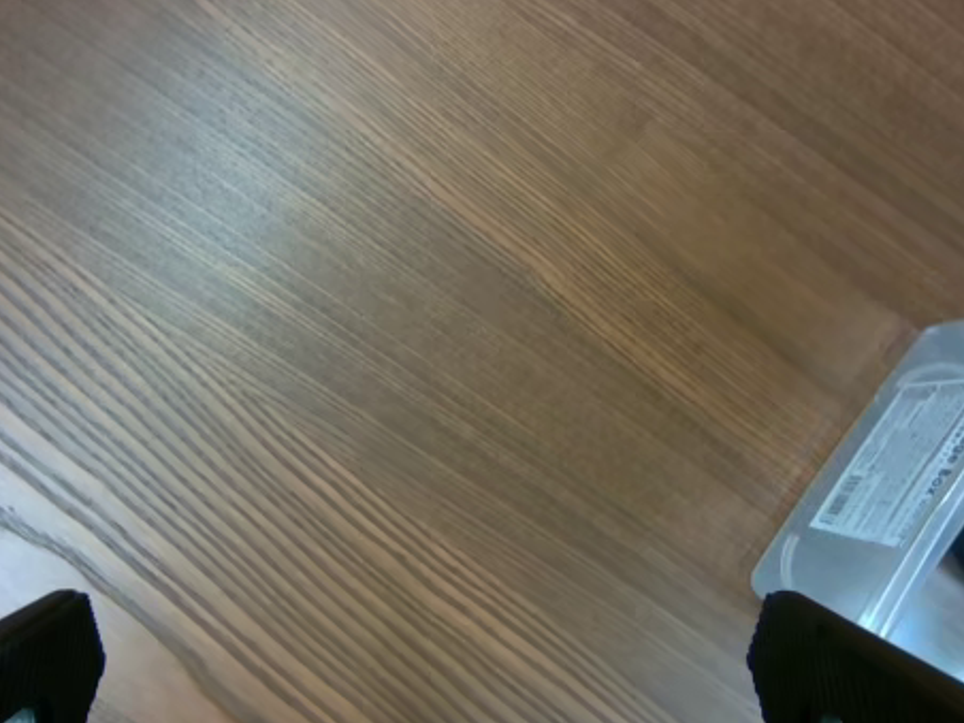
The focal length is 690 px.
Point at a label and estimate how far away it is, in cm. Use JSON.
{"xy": [926, 431], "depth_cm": 27.2}
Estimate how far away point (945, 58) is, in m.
0.340
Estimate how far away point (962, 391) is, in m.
0.270
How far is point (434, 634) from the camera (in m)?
0.321
